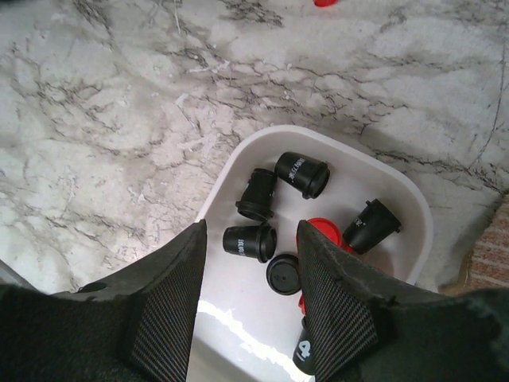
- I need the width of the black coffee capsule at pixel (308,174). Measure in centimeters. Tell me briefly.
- Maybe 3.0 cm.
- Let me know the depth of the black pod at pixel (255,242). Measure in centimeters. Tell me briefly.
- Approximately 27.0 cm.
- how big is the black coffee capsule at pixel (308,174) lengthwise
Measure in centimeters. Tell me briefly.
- That's around 4.7 cm.
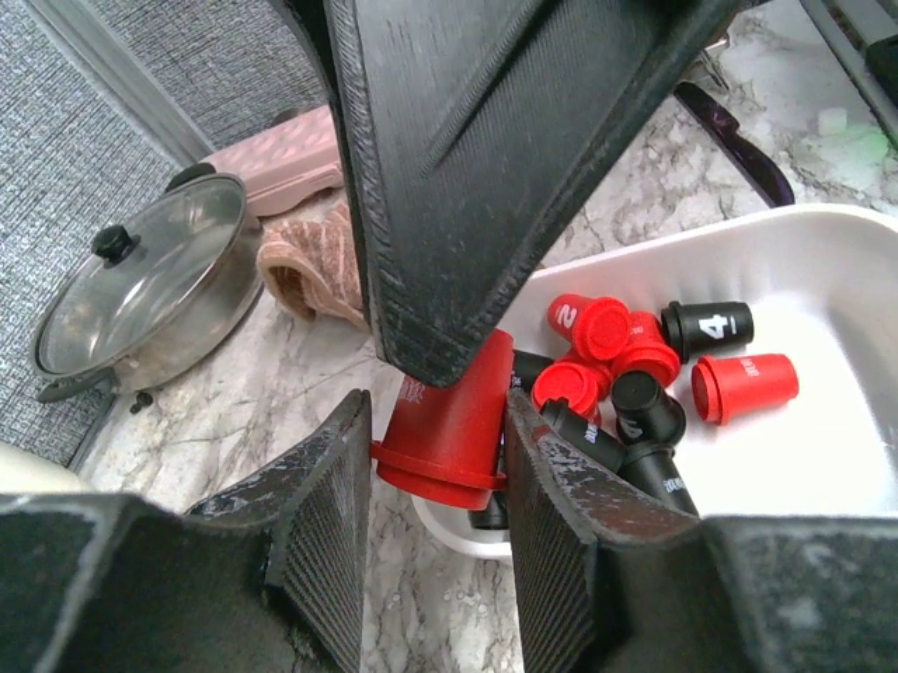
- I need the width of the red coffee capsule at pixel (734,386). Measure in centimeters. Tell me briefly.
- Maybe 2.8 cm.
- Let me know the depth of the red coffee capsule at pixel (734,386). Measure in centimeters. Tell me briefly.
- Approximately 27.0 cm.
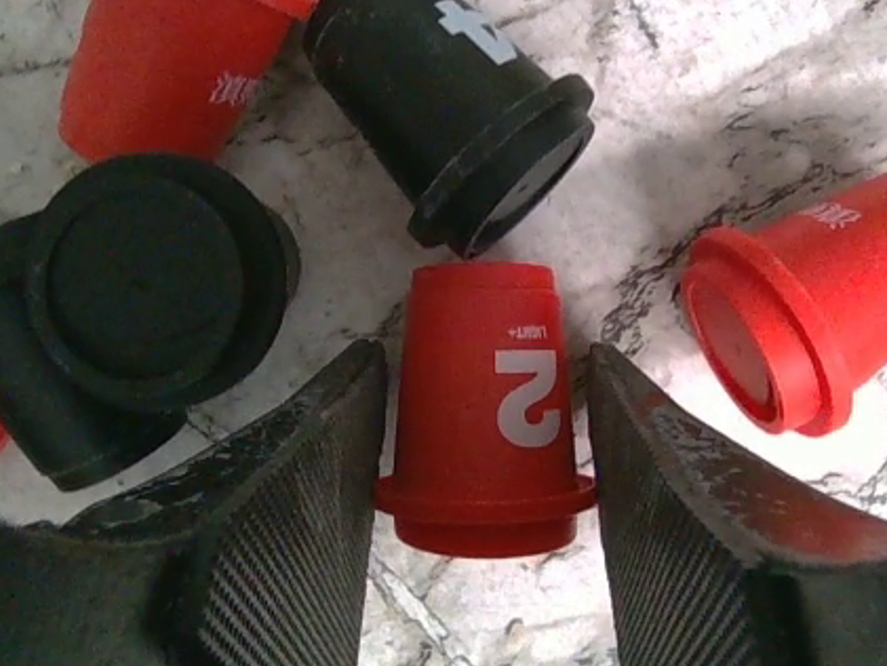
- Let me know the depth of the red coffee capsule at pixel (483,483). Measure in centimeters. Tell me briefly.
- Approximately 12.2 cm.
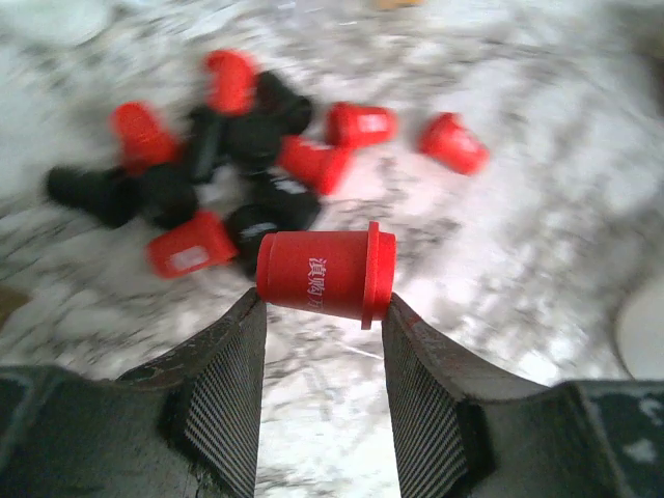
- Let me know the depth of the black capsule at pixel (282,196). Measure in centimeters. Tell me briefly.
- Approximately 24.7 cm.
